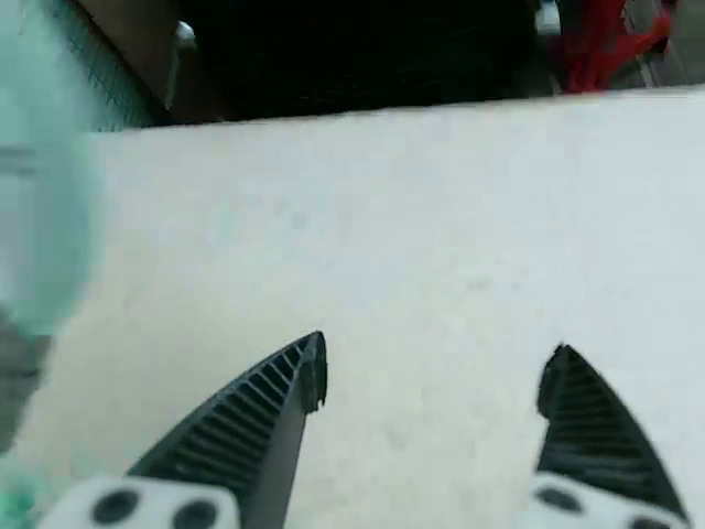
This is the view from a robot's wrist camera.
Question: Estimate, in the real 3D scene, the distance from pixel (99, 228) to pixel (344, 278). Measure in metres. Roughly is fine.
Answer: Around 0.21 metres, point to point.

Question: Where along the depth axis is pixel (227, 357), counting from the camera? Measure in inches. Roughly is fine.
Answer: It's 13 inches away.

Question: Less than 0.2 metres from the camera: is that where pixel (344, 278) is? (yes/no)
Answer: No

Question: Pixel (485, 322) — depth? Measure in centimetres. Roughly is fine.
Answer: Approximately 32 centimetres.

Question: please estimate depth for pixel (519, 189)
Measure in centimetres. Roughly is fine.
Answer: Maybe 37 centimetres.

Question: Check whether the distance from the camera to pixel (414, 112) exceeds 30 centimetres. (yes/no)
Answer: Yes

